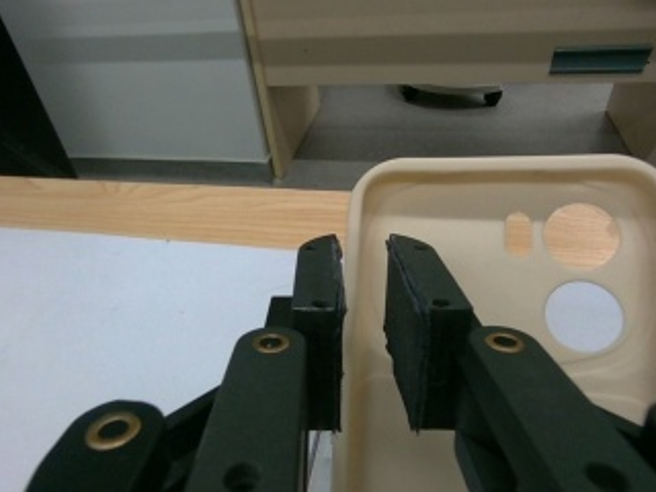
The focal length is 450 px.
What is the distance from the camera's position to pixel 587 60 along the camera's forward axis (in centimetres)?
109.9

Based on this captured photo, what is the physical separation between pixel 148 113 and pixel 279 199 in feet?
4.270

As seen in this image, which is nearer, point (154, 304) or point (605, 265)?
point (605, 265)

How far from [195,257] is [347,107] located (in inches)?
69.38

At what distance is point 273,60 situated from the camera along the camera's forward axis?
1.289 metres

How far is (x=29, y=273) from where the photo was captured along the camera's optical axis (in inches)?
11.07

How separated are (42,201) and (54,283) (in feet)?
0.506

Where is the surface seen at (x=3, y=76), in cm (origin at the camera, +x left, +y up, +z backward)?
(86.2, 44.9, -116.2)

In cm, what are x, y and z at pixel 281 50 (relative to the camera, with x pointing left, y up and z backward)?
(13.1, 55.7, -126.0)

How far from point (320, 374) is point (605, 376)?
78 millimetres

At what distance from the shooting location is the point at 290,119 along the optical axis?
61.61 inches

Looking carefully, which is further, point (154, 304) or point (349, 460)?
point (154, 304)

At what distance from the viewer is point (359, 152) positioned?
1.621 m

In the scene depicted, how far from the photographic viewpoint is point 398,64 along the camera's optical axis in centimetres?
121.8

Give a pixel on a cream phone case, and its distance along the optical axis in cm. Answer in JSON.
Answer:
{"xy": [517, 308], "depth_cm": 12.1}

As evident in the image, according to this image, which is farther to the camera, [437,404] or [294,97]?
[294,97]

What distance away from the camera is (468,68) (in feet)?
3.880

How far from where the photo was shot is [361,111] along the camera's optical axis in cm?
187.7
